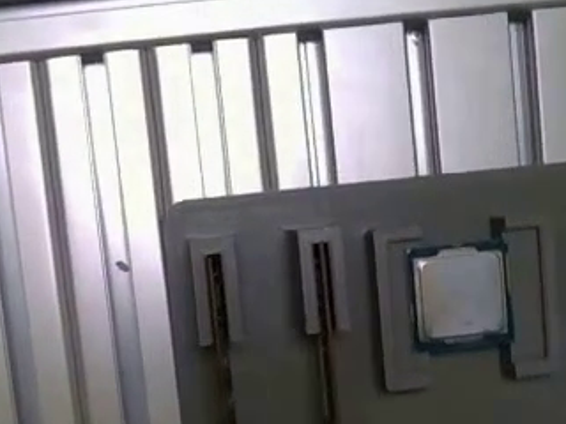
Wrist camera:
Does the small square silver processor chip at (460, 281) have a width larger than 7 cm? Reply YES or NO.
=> NO
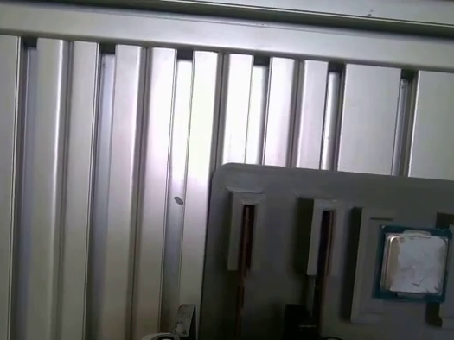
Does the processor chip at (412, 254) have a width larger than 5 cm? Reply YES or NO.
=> NO
